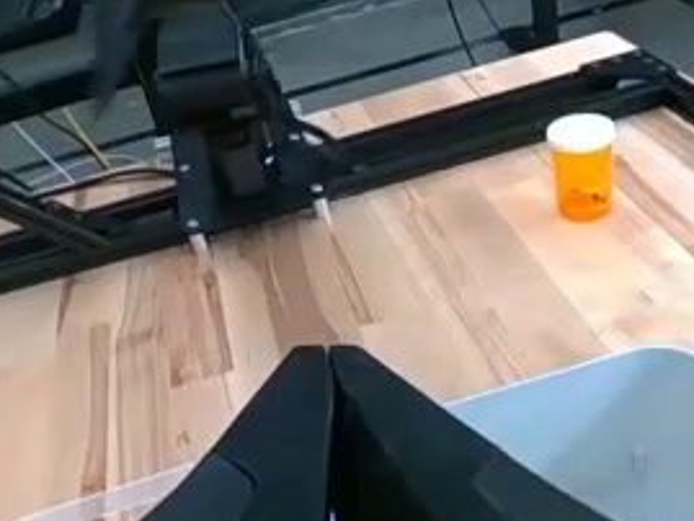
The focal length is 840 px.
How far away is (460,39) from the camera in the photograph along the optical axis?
3.183 meters

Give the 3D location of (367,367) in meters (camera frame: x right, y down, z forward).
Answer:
(0.002, 0.012, 0.098)

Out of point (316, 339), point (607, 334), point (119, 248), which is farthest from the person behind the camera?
point (119, 248)

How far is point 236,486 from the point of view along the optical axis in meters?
0.067

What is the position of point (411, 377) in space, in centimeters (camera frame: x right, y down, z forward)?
(3.8, 7.2, 52.2)

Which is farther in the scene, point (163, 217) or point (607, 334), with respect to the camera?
point (163, 217)

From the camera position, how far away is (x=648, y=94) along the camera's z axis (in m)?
0.743

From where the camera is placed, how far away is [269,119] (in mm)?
694

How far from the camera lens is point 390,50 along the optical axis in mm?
3238

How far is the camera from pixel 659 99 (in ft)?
2.449

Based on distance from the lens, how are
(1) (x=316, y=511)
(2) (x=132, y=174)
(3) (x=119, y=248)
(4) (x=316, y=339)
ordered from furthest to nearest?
(2) (x=132, y=174) > (3) (x=119, y=248) > (4) (x=316, y=339) > (1) (x=316, y=511)

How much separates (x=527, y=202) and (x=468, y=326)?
0.150 m

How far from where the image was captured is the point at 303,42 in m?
3.466

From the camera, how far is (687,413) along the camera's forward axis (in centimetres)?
39.4

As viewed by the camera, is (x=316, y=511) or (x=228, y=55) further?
(x=228, y=55)

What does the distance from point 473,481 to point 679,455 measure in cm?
36.9

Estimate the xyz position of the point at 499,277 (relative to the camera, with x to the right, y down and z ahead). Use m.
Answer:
(0.103, 0.011, 0.591)

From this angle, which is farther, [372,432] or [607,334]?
[607,334]

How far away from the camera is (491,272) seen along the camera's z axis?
0.597 m

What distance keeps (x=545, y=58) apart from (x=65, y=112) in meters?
0.585

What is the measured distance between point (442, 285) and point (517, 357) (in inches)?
3.64

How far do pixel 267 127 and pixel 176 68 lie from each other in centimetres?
10.0

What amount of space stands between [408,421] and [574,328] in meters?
0.473
